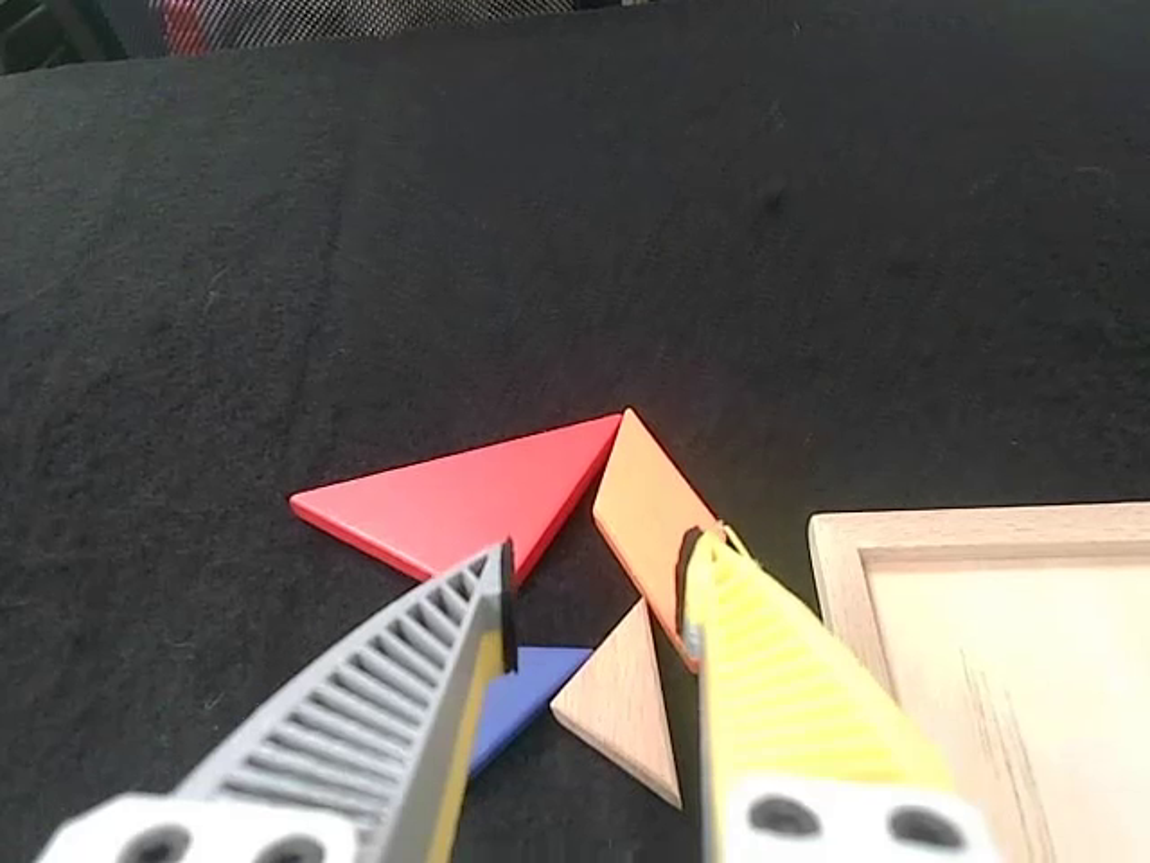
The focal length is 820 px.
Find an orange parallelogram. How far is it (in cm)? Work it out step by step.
Position in the image: (651, 502)
Edge pixels: (622, 565), (709, 509)
Span in pixels = √((709 − 622)² + (565 − 509)²) = 103 px
Real span ≈ 2.6 cm
Depth = focal length × real span ÷ span in pixels = 820 × 2.6 ÷ 103 = 20.7 cm
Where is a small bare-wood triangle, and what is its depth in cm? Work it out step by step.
Position in the image: (624, 703)
Edge pixels: (557, 722), (663, 703)
Span in pixels = √((663 − 557)² + (722 − 703)²) = 108 px
Real span ≈ 2.4 cm
Depth = focal length × real span ÷ span in pixels = 820 × 2.4 ÷ 108 = 18.2 cm
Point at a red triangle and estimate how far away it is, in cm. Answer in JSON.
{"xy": [459, 502], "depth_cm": 20.9}
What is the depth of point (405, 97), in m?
0.357
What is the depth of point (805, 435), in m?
0.224
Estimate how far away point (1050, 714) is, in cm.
17.3
